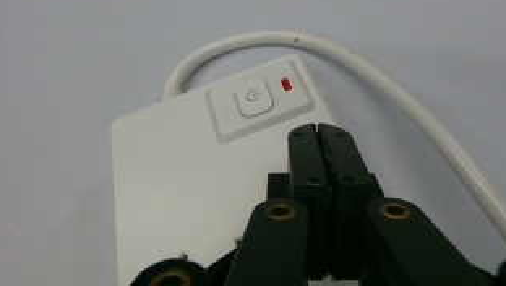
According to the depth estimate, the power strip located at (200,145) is 13 cm from the camera.
